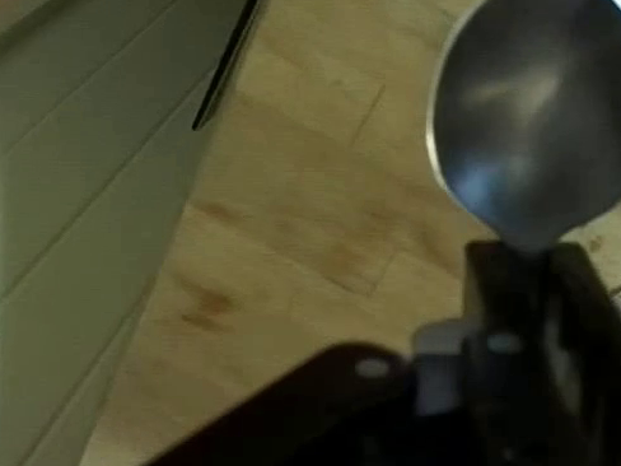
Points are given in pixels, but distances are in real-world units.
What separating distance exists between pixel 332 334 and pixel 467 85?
0.16 meters

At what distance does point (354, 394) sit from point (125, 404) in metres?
0.26

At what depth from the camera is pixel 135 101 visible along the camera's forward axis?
0.91 m

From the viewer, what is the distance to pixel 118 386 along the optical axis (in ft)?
1.15

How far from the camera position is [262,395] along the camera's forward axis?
0.12m

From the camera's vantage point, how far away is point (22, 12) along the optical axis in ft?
2.93

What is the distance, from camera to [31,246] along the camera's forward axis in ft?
2.41

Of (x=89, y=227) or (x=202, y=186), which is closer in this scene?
(x=202, y=186)

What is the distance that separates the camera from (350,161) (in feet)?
0.87

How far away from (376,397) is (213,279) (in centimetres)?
19.6

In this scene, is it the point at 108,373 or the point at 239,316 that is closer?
the point at 239,316

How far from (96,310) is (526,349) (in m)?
0.62

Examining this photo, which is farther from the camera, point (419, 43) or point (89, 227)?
point (89, 227)

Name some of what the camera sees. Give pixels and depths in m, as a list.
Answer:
- silver spoon (546,106): 0.152 m

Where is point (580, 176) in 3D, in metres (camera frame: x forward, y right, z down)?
(0.157, 0.046, -0.010)

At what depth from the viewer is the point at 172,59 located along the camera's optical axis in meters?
0.99

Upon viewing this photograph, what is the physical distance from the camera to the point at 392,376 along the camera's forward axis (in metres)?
0.12

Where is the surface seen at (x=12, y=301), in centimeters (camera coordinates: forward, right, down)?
(69.1, -21.6, 4.9)
